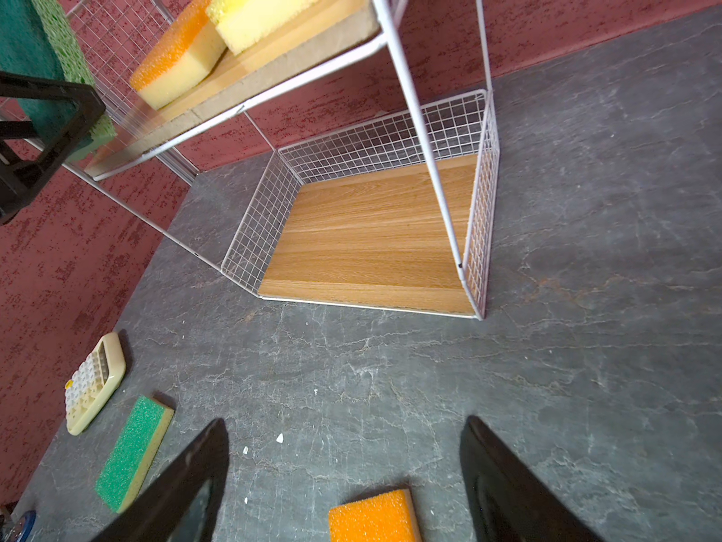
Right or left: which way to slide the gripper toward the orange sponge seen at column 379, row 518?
right
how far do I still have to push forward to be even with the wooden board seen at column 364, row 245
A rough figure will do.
about 11 in
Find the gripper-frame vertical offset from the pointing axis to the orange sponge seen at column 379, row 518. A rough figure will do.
7 in down
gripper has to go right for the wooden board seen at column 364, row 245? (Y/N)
Y
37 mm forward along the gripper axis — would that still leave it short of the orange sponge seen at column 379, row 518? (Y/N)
Y
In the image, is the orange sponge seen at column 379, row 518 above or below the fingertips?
below
